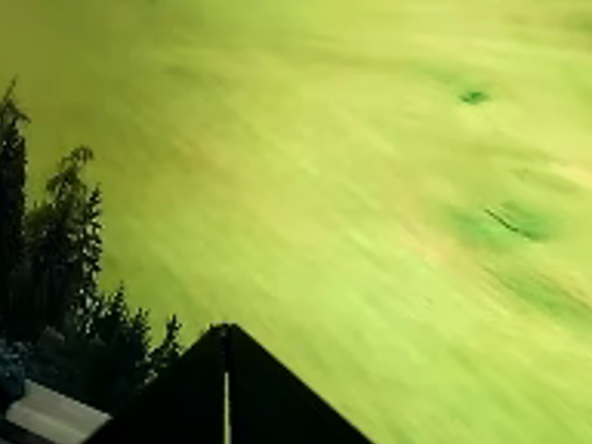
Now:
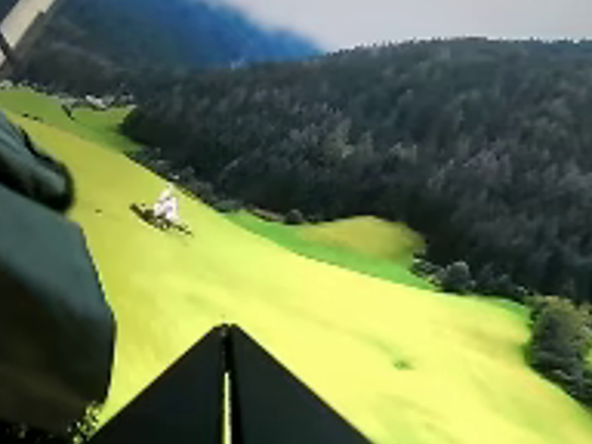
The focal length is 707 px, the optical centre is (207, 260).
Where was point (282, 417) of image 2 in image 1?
on the gripper
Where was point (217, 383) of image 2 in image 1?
on the gripper
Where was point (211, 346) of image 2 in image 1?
on the gripper
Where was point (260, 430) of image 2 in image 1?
on the gripper
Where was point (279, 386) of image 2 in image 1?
on the gripper
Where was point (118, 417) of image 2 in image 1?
on the gripper
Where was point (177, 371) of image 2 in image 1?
on the gripper
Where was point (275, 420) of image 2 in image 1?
on the gripper
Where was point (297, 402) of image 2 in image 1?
on the gripper
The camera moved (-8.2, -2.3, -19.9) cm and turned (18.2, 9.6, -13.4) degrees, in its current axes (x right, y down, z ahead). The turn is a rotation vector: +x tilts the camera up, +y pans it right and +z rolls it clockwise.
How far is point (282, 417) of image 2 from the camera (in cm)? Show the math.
Same point in image 1: it moves with the camera, so can't triangulate
Depth by eye ≈ 11.6 cm
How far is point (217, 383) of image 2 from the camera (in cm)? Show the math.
Same point in image 1: it moves with the camera, so can't triangulate
Depth by eye ≈ 13.3 cm
